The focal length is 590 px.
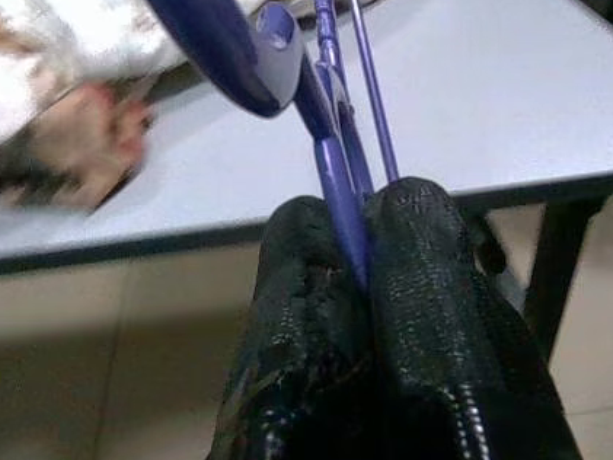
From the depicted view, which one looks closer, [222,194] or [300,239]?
[300,239]

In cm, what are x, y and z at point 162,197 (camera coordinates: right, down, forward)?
(-7.2, -1.7, 29.7)

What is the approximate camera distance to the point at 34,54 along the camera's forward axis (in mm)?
301

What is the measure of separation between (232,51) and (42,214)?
27.5 cm

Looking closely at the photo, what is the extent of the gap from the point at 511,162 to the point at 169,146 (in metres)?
0.19

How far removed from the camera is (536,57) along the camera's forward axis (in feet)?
1.28

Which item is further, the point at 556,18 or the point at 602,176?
the point at 556,18

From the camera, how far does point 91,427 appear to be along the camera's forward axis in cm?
96.5

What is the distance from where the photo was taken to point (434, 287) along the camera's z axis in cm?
6.5

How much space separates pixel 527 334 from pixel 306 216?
33mm

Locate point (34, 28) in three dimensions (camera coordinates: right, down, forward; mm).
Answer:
(-142, -106, 304)

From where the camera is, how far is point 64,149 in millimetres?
298

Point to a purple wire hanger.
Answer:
[323,21]

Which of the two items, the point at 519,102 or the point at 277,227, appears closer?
the point at 277,227

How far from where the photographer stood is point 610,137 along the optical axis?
0.33m

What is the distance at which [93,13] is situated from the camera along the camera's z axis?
0.33m

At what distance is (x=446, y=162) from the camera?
322 mm

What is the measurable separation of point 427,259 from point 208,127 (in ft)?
0.95
